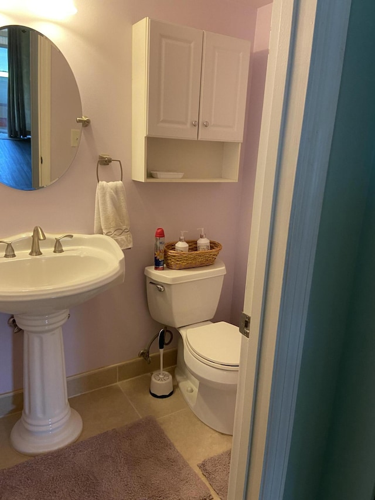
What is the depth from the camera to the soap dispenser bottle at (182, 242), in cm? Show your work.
Edge pixels: (181, 231), (181, 251)
Physical size parallel to the image plane ≈ 11.3 cm
Apparent size = 251 - 231 = 20 px
Focal length ≈ 390 px
Depth = focal length * physical size / apparent size = 390 * 11.3 / 20 = 220.3 cm
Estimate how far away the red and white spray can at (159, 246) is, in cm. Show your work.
Edge pixels: (160, 227), (158, 270)
Physical size parallel to the image plane ≈ 22.9 cm
Apparent size = sqrt((160 - 158)^2 + (270 - 227)^2) = 43 px
Depth = focal length * physical size / apparent size = 390 * 22.9 / 43 = 207.7 cm
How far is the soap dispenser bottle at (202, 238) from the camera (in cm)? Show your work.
Edge pixels: (202, 228), (203, 250)
Physical size parallel to the image plane ≈ 12.8 cm
Apparent size = sqrt((203 - 202)^2 + (250 - 228)^2) = 22 px
Depth = focal length * physical size / apparent size = 390 * 12.8 / 22 = 226.9 cm
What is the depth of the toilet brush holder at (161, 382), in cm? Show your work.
Edge pixels: (159, 370), (159, 398)
Physical size parallel to the image plane ≈ 15.7 cm
Apparent size = 398 - 370 = 28 px
Depth = focal length * physical size / apparent size = 390 * 15.7 / 28 = 218.7 cm
